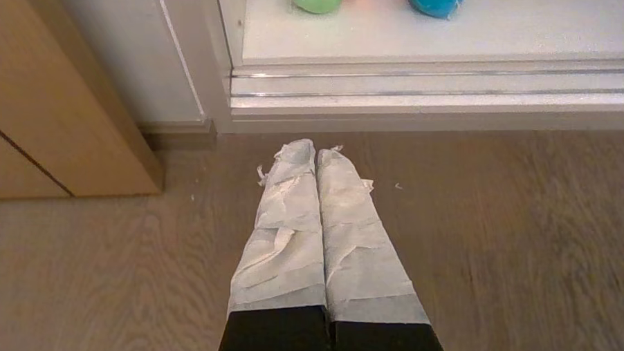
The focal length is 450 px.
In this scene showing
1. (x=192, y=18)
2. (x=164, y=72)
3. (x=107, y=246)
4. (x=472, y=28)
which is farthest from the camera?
(x=472, y=28)

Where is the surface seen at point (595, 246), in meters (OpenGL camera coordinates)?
(0.454, -0.115, -0.768)

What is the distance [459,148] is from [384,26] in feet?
0.863

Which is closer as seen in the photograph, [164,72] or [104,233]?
[164,72]

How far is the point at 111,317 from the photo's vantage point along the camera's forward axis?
69.0cm

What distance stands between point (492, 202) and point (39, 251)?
78.1 cm

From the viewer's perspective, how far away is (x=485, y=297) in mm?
722

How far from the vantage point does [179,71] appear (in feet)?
2.135

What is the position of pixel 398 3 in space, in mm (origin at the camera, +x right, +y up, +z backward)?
(162, 328, -875)

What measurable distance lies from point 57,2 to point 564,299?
2.607 feet

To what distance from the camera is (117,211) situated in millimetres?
767

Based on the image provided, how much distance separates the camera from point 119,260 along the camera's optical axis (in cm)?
73.0

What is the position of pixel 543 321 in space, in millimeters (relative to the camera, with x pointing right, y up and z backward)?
(346, -221, -711)

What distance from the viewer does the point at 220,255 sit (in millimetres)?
740

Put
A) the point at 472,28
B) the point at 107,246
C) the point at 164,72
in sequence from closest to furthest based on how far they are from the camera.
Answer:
the point at 164,72 → the point at 107,246 → the point at 472,28

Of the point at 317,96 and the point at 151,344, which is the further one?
the point at 317,96

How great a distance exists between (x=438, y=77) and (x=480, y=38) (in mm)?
116

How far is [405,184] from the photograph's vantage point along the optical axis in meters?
0.803

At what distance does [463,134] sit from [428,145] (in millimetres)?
71

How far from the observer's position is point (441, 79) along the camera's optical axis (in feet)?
2.671

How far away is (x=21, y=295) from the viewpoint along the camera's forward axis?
0.700 m

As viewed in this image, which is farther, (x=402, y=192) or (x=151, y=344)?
(x=402, y=192)

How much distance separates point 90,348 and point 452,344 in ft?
1.814
